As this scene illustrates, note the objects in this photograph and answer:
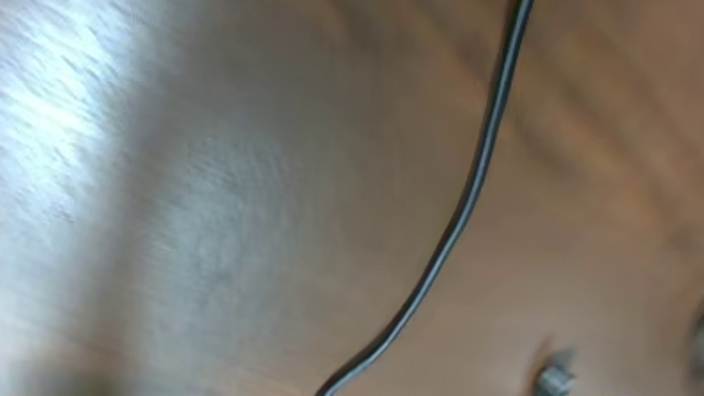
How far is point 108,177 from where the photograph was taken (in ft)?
0.61

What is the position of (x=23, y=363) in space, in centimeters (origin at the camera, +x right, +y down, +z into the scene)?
(-14.7, 7.4, 24.1)

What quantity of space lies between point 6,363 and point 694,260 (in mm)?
301

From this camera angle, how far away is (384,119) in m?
0.19

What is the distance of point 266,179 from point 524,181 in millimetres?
92

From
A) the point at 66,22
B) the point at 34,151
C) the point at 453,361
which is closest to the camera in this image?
the point at 66,22

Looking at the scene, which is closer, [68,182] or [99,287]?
[68,182]

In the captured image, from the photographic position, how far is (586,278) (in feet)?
0.82

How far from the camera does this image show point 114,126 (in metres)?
0.17

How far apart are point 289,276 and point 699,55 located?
15.7 cm

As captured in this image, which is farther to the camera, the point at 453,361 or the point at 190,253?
the point at 453,361

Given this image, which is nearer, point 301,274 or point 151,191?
point 151,191

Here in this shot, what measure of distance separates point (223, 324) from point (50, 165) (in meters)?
0.10

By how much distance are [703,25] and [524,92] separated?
0.05m

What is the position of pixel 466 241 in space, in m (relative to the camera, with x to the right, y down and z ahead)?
(0.044, 0.017, 0.227)

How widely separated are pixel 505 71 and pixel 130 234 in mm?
138

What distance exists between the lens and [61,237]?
19.9 cm

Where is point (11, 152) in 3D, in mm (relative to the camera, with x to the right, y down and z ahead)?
(-109, -14, 175)

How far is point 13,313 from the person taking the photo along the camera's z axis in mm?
220

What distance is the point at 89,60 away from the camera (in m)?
0.16

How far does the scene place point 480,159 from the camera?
20.2cm

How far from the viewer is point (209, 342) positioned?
0.809 ft

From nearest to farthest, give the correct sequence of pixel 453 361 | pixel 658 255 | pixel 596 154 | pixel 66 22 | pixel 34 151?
1. pixel 66 22
2. pixel 34 151
3. pixel 596 154
4. pixel 658 255
5. pixel 453 361
